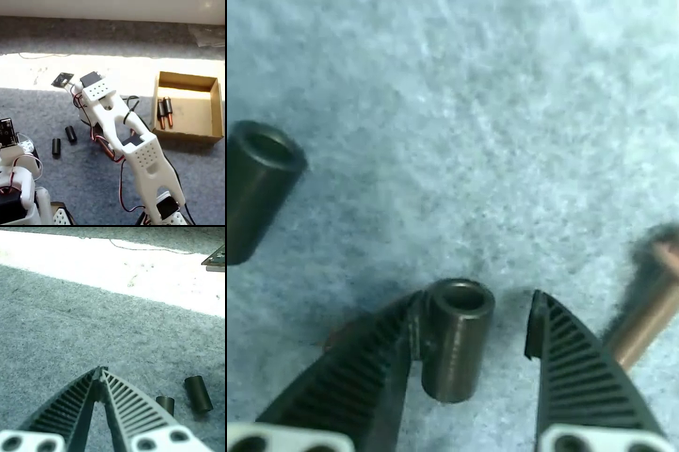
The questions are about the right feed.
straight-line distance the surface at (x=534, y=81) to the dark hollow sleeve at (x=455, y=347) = 69 mm
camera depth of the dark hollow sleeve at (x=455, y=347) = 111 mm
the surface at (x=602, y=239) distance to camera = 115 mm
